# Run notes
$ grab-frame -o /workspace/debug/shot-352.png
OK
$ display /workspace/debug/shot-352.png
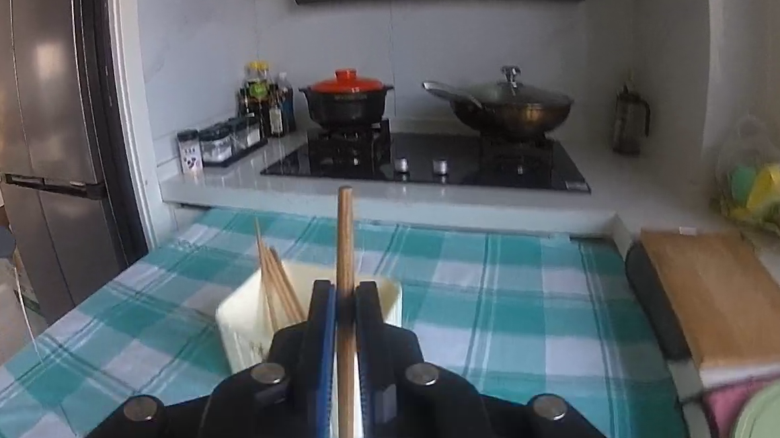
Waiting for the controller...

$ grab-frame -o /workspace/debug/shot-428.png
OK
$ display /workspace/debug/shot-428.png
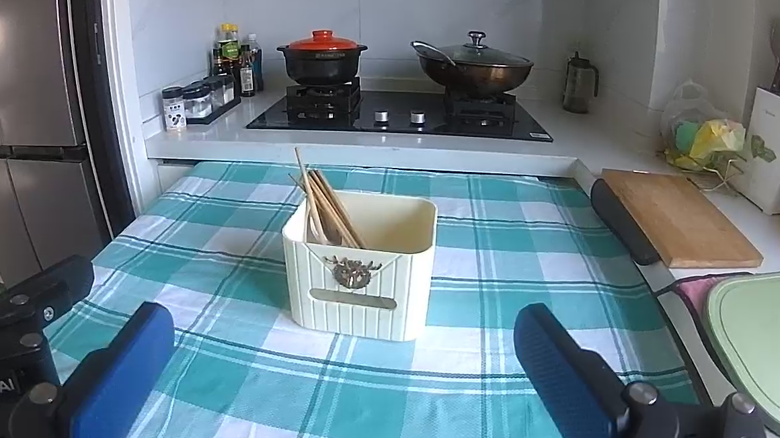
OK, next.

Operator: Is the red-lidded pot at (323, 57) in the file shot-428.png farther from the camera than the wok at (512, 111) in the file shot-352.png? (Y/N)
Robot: Y.
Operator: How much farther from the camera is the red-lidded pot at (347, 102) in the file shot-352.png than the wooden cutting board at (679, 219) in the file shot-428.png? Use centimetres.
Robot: 51.3 cm.
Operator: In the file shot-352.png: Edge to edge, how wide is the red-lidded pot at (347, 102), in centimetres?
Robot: 20.5 cm.
